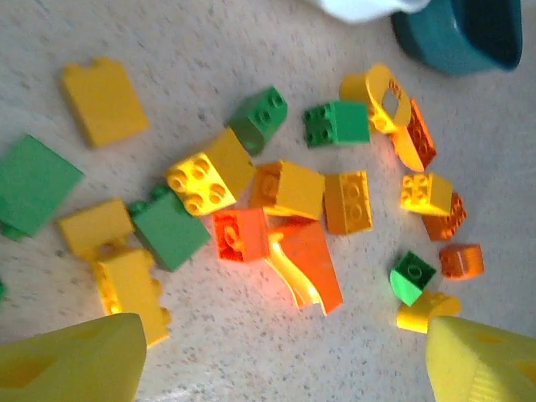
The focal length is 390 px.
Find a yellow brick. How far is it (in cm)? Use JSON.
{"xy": [100, 94], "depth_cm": 19.9}
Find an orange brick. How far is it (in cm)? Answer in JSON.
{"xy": [442, 227], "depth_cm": 39.3}
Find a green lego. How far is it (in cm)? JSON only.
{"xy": [31, 181], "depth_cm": 17.8}
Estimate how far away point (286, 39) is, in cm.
30.1
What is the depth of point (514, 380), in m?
0.06
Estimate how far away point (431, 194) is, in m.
0.36
